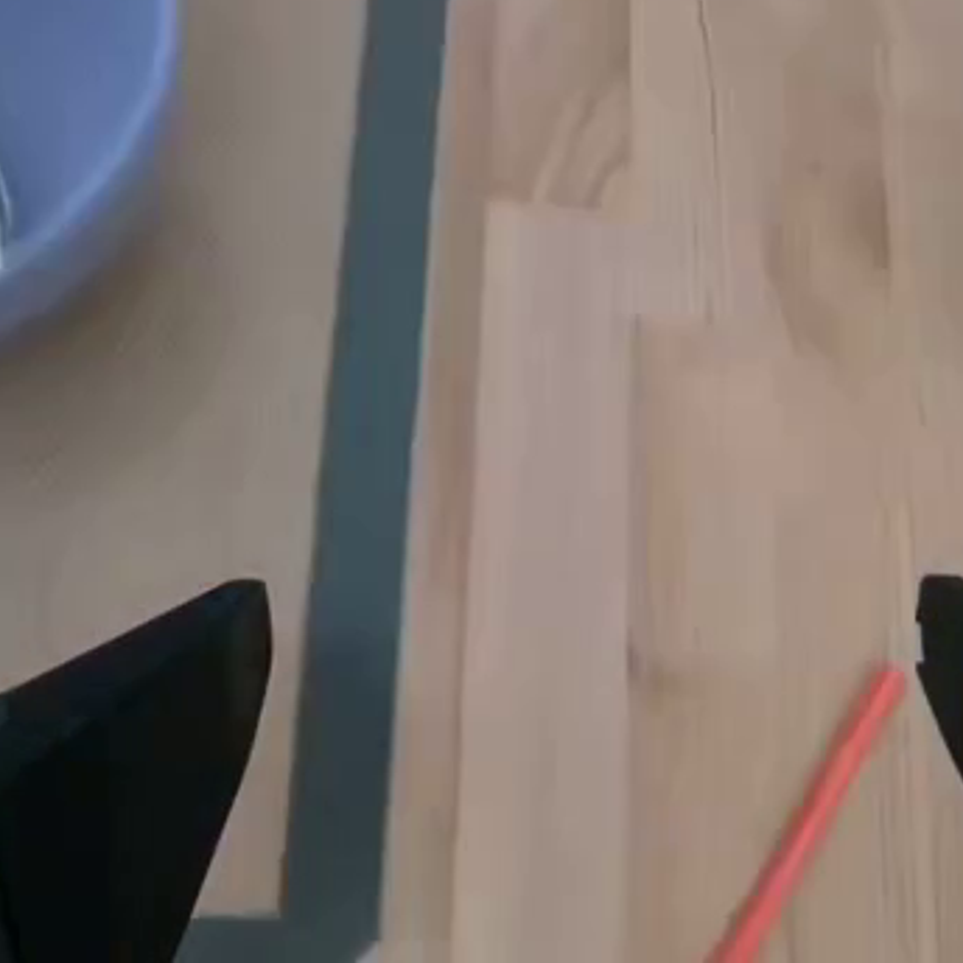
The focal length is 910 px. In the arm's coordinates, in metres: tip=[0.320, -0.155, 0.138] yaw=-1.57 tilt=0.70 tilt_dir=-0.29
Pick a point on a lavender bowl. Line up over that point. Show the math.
Lavender bowl: pixel (54, 20)
Going straight down, the gripper lands at: (432, 704)
Offset right in the image ≈ -0.107 m
Offset up in the image ≈ 0.161 m
Image right, in the arm's axes = (cos(yaw), sin(yaw)) = (cos(-1.57), sin(-1.57)) = (0.001, -1.000)
Image up, in the arm's axes = (-sin(yaw), cos(yaw)) = (1.000, 0.001)
Move = offset right · image right + offset up · image up = -0.107 · (0.001, -1.000) + 0.161 · (1.000, 0.001) = (0.161, 0.107) m
Target = tip + move = (0.320, -0.155) + (0.161, 0.107) = (0.481, -0.048) m
Length of the move = √(0.161² + 0.107²) = 0.193 m
Already lined up (within 0.02 m)? 0.193 ≥ 0.02, so no
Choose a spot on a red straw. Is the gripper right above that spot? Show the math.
Red straw: pixel (757, 916)
Going straight down, the gripper lands at: (432, 704)
Offset right in the image ≈ 0.092 m
Offset up in the image ≈ -0.057 m
Image right, in the arm's axes = (cos(yaw), sin(yaw)) = (cos(-1.57), sin(-1.57)) = (0.001, -1.000)
Image up, in the arm's axes = (-sin(yaw), cos(yaw)) = (1.000, 0.001)
Move = offset right · image right + offset up · image up = 0.092 · (0.001, -1.000) + (-0.057) · (1.000, 0.001) = (-0.057, -0.092) m
Target = tip + move = (0.320, -0.155) + (-0.057, -0.092) = (0.263, -0.247) m
Length of the move = √((-0.057)² + (-0.092)²) = 0.108 m
Lined up (within 0.02 m)? 0.108 ≥ 0.02, so no
